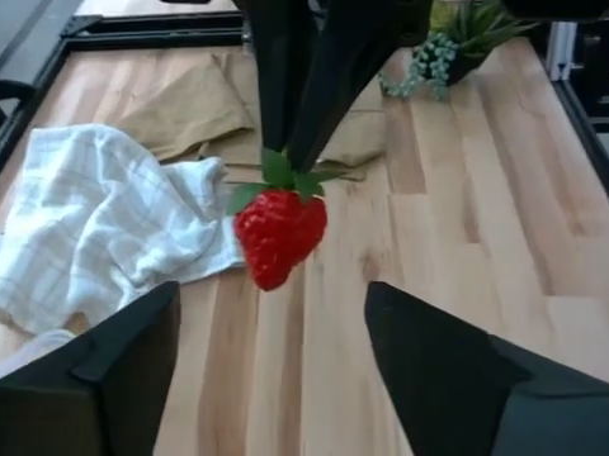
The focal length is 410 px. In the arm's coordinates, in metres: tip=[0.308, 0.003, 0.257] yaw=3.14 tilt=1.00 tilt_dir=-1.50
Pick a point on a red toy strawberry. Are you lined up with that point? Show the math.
Red toy strawberry: at (279, 208)
Spot straight below the gripper: below the image
Offset right in the image ≈ 0.001 m
Offset up in the image ≈ 0.041 m
Image right, in the arm's axes = (cos(yaw), sin(yaw)) = (cos(3.14), sin(3.14)) = (-1.000, 0.002)
Image up, in the arm's axes = (-sin(yaw), cos(yaw)) = (-0.002, -1.000)
Move = offset right * image right + offset up * image up = 0.001 * (-1.000, 0.002) + 0.041 * (-0.002, -1.000) = (-0.001, -0.041) m
Goal = tip + move = (0.308, 0.003) + (-0.001, -0.041) = (0.307, -0.038) m
Length of the move = sqrt((-0.001)^2 + (-0.041)^2) = 0.041 m
Lined up (within 0.02 m)? 0.041 >= 0.02, so no
